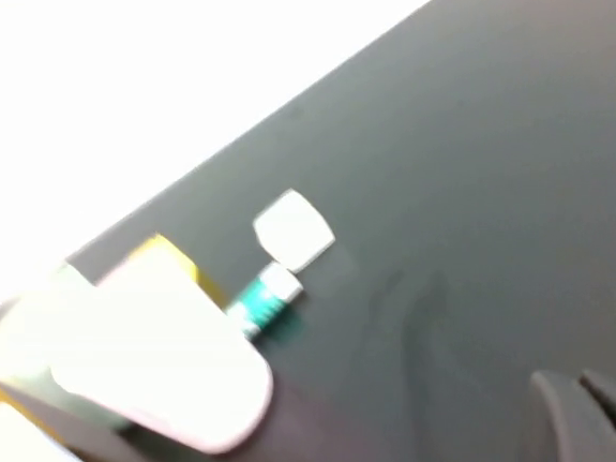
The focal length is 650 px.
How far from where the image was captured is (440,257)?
0.954 ft

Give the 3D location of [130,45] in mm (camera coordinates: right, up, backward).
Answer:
(-148, 155, -544)

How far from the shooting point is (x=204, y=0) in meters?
0.52

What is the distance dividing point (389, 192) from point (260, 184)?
5.26 inches

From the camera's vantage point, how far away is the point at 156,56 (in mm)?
552

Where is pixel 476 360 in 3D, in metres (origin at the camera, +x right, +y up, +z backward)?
(0.063, -0.049, -0.244)

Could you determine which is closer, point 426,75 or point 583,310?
point 583,310

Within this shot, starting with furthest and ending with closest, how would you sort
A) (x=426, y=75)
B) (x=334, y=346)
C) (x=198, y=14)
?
1. (x=198, y=14)
2. (x=426, y=75)
3. (x=334, y=346)

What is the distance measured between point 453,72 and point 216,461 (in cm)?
25.2

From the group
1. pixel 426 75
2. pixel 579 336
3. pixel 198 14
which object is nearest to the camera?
pixel 579 336

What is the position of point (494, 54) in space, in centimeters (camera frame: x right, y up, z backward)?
(10.5, 10.0, -36.9)

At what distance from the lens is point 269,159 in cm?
47.2

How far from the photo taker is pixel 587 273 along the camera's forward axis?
238mm

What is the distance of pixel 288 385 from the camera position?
30.0 cm

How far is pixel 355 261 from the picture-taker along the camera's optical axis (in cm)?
32.8

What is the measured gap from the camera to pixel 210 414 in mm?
281

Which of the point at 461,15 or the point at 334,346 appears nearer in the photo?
the point at 334,346

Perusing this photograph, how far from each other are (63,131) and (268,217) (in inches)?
12.60

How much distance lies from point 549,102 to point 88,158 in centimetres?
44.3

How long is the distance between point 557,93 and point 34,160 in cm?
48.6

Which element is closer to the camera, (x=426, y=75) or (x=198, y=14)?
(x=426, y=75)

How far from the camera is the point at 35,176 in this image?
2.062 ft

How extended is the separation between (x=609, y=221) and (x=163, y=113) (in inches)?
16.96
